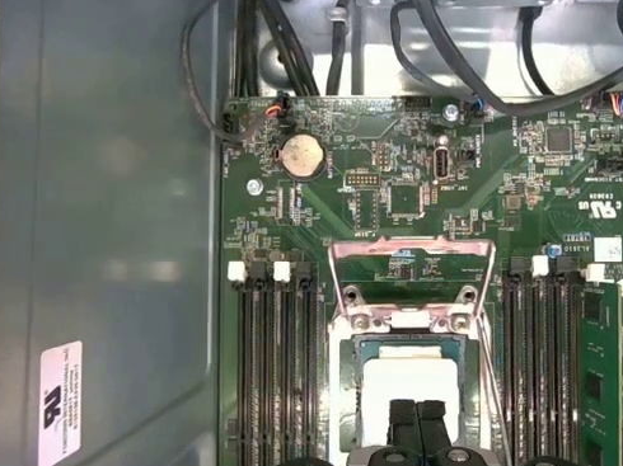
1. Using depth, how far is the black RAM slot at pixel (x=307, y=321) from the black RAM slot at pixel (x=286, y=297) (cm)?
approximately 1.5 cm
